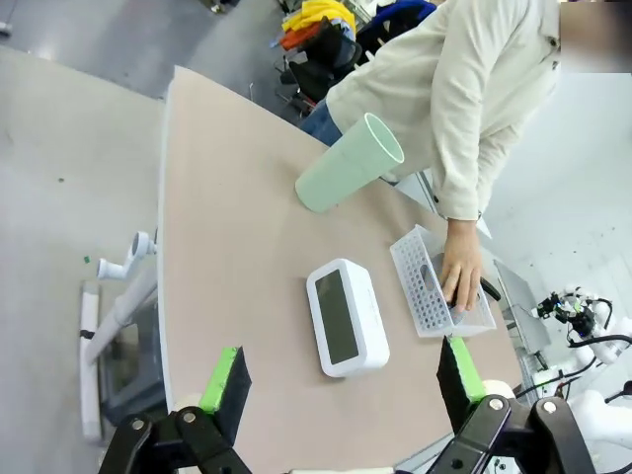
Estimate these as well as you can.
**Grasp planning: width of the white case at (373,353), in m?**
0.079

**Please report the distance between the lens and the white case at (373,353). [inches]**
14.9

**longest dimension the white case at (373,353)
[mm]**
139

